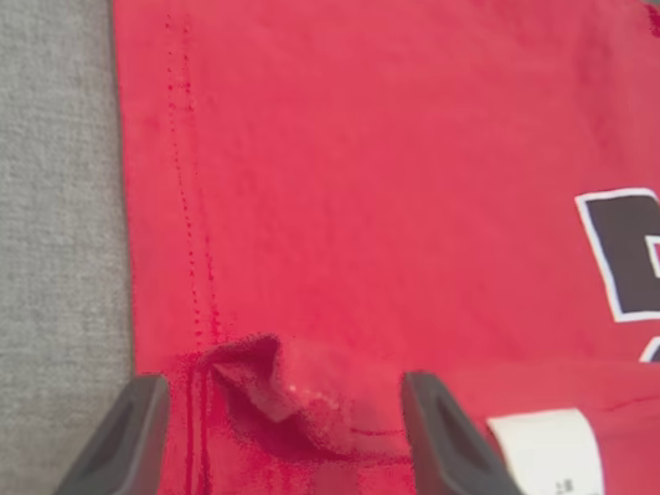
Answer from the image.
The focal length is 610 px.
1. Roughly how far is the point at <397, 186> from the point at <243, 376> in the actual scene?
Somewhere around 7.4 cm.
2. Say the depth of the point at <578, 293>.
I'd estimate 17.6 cm.
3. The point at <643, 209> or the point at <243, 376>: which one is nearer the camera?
The nearer one is the point at <243, 376>.
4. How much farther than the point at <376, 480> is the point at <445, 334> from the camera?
Something like 2.8 cm.
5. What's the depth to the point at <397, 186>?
Approximately 16.4 cm.
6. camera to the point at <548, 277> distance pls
That's 17.5 cm.
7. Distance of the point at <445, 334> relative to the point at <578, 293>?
Just about 5.0 cm.
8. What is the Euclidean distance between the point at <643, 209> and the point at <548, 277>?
Looks like 4.9 cm.
